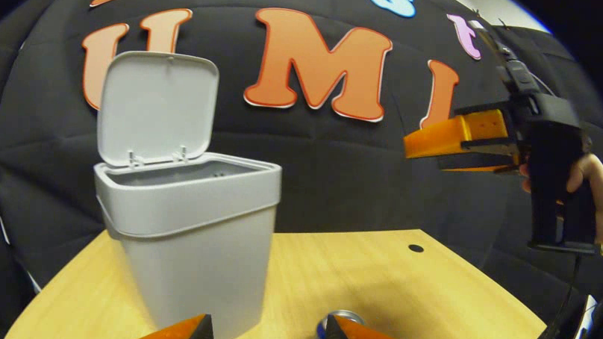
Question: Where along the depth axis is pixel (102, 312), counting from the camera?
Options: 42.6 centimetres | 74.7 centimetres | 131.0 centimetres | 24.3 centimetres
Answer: 24.3 centimetres

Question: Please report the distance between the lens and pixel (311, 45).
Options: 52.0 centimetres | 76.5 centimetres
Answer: 52.0 centimetres

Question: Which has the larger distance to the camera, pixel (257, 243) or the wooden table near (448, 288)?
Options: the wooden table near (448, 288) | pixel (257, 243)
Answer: the wooden table near (448, 288)

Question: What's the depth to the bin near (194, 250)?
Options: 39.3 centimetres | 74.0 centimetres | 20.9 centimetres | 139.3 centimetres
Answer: 20.9 centimetres

